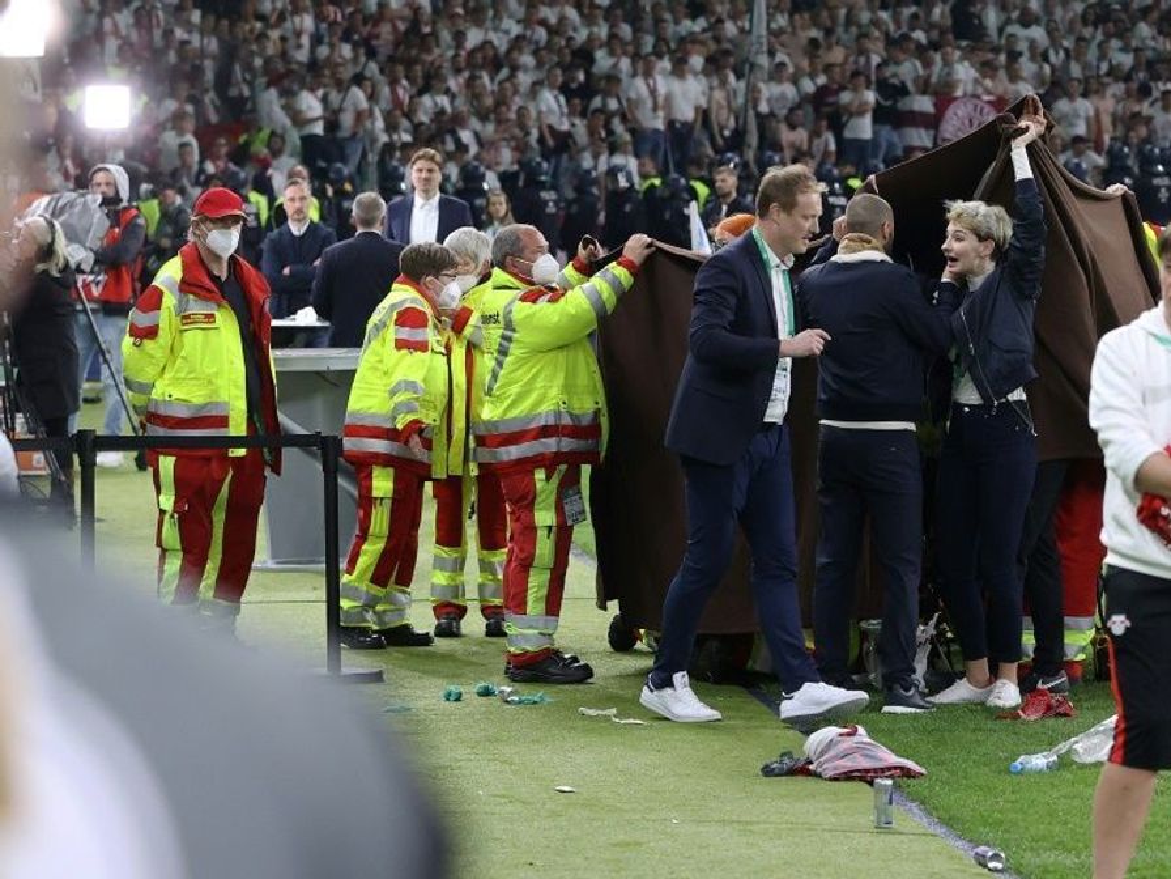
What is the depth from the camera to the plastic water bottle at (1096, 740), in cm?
1393.0
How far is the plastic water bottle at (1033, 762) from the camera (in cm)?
1369.5
